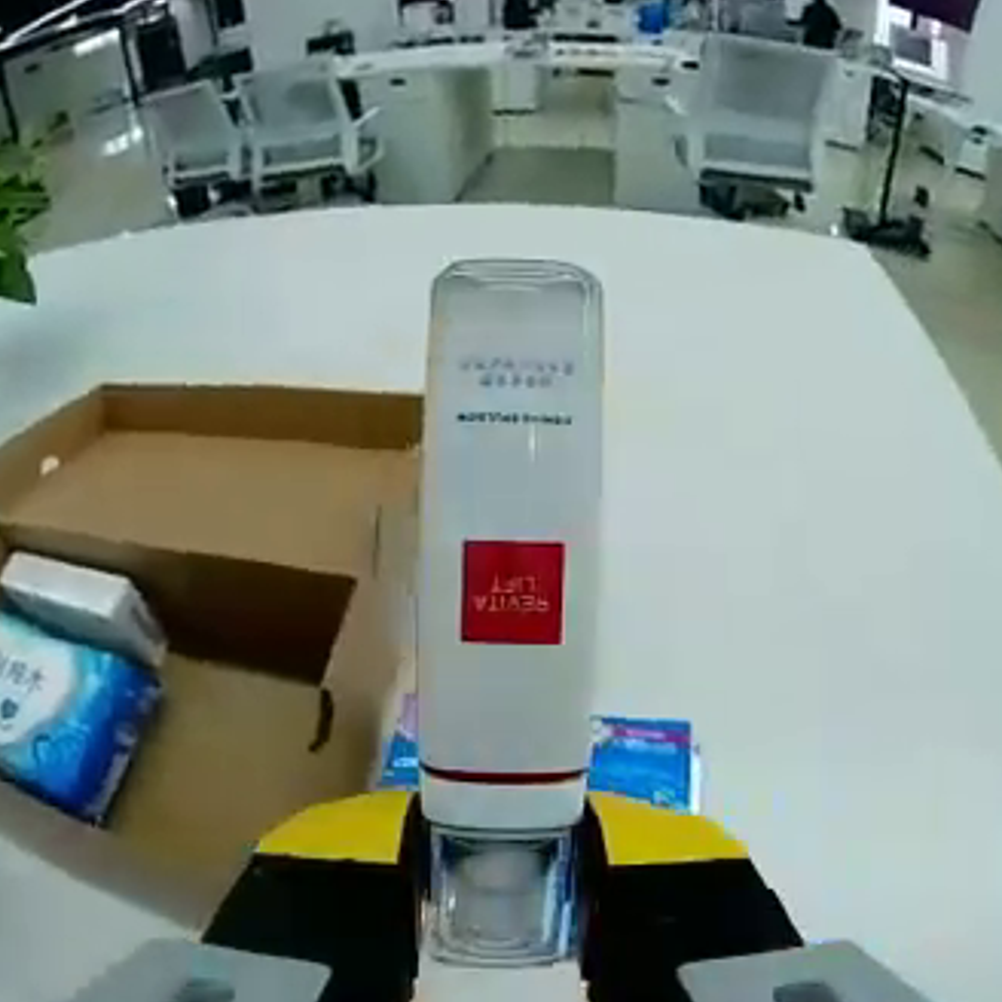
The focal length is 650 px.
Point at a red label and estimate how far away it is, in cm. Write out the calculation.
Location: (514, 581)
Edge pixels: (513, 542), (513, 643)
Apparent size = 643 - 542 = 101 px
True size ≈ 1.5 cm
Depth = focal length * true size / apparent size = 650 * 1.5 / 101 = 9.7 cm
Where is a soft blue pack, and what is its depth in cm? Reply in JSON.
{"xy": [53, 710], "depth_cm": 28.4}
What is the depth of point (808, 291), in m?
0.680
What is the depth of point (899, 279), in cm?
246.0
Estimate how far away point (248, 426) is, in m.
0.452
